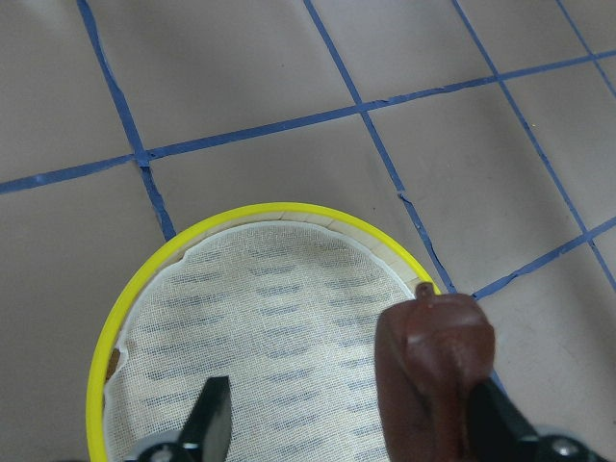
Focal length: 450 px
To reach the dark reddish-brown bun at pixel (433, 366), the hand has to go right.
